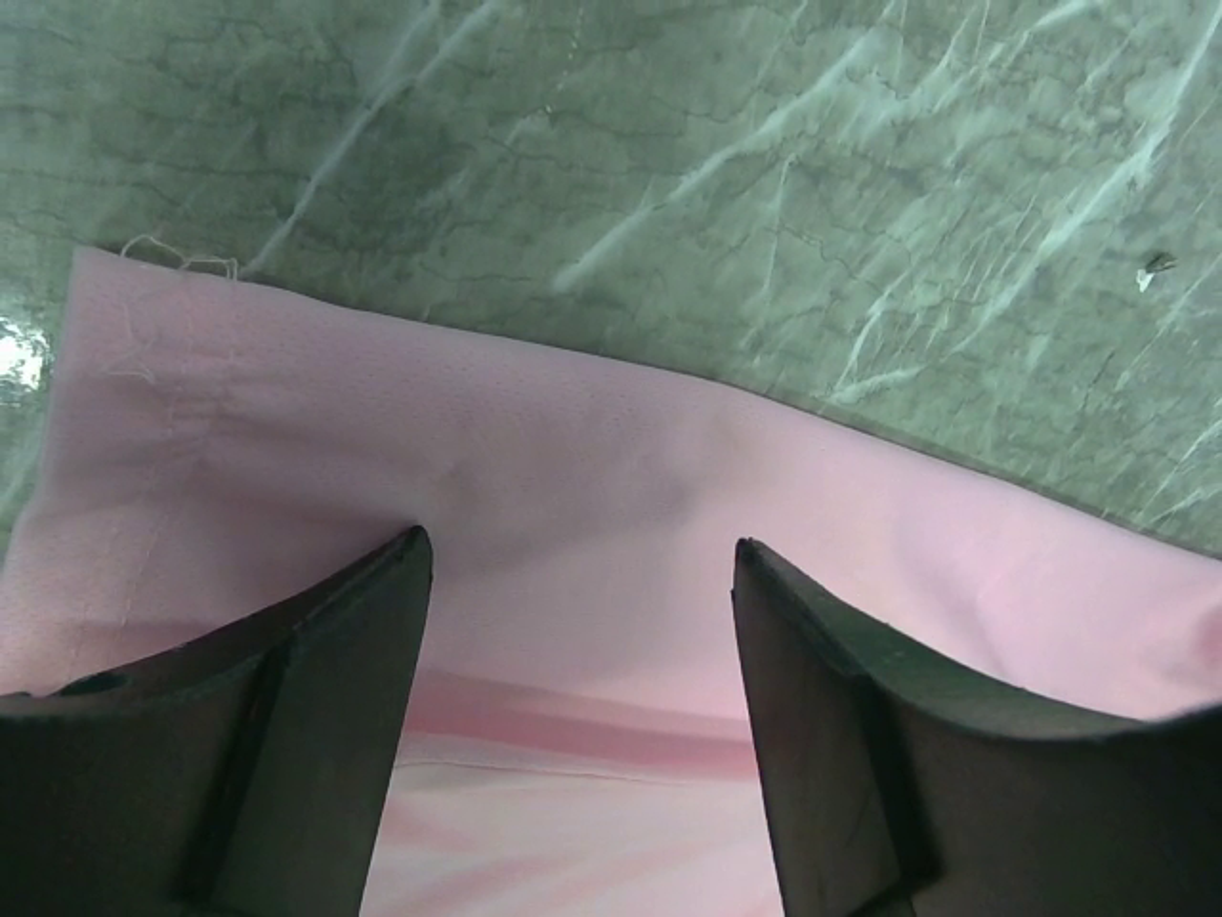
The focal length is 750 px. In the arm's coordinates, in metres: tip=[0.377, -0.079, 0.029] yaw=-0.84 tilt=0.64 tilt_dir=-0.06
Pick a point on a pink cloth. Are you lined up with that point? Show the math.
Pink cloth: pixel (249, 434)
Spot straight below the gripper: (543, 513)
Error right in the image ~ -0.054 m
Error up in the image ~ 0.030 m
Image right, in the arm's axes = (cos(yaw), sin(yaw)) = (cos(-0.84), sin(-0.84)) = (0.667, -0.745)
Image up, in the arm's axes = (-sin(yaw), cos(yaw)) = (0.745, 0.667)
Move = error right * image right + error up * image up = -0.054 * (0.667, -0.745) + 0.030 * (0.745, 0.667) = (-0.014, 0.060) m
Target = tip + move = (0.377, -0.079) + (-0.014, 0.060) = (0.363, -0.019) m
Length of the move = sqrt((-0.014)**2 + 0.060**2) = 0.062 m
Lined up (within 0.02 m)? 0.062 >= 0.02, so no
